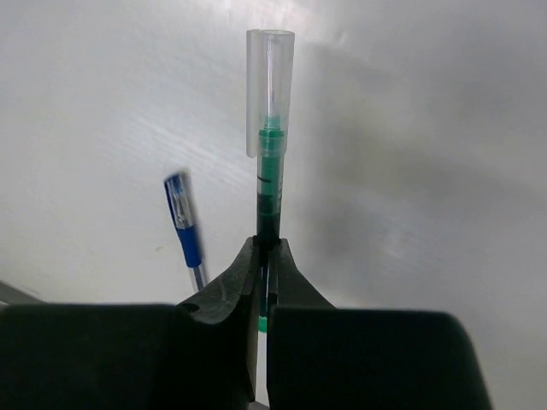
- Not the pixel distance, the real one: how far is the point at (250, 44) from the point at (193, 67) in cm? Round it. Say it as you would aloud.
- four centimetres
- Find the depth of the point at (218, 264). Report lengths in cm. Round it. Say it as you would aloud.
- twenty-three centimetres
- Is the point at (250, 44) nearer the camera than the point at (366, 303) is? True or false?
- true
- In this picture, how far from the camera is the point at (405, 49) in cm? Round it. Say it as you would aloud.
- sixteen centimetres
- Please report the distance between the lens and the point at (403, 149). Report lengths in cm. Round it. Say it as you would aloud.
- eighteen centimetres
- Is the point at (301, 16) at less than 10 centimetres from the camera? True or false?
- false
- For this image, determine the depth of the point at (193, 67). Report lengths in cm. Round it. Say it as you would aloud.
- eighteen centimetres
